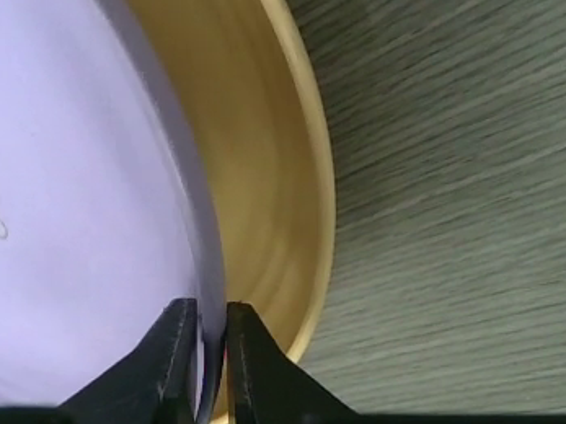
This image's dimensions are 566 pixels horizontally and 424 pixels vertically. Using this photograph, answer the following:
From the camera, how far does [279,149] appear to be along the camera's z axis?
0.509 ft

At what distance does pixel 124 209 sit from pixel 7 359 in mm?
89

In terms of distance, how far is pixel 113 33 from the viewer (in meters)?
0.131

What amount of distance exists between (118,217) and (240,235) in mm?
33

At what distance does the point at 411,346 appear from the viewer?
0.178 metres

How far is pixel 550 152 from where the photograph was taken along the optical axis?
141 mm

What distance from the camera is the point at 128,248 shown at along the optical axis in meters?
0.172

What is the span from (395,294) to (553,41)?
72 mm

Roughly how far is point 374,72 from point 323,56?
12 mm

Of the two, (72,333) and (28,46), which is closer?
(28,46)

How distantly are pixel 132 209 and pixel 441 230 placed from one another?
0.255 feet

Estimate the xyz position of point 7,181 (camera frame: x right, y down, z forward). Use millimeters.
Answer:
(-80, -9, 179)

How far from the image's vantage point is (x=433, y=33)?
138mm

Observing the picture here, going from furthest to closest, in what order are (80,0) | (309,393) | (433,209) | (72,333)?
(72,333)
(433,209)
(80,0)
(309,393)

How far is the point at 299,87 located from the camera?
0.129 meters

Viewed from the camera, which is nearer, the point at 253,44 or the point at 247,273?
the point at 253,44

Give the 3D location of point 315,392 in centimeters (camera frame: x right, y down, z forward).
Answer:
(0.5, 2.6, 9.1)

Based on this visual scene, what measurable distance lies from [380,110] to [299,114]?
0.79 inches

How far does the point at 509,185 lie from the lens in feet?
0.482

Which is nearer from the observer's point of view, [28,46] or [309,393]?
[309,393]

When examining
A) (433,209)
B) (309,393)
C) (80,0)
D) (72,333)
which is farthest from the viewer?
(72,333)

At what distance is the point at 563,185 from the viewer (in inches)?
5.62

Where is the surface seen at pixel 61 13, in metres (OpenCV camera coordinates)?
(-0.050, -0.045, 0.141)
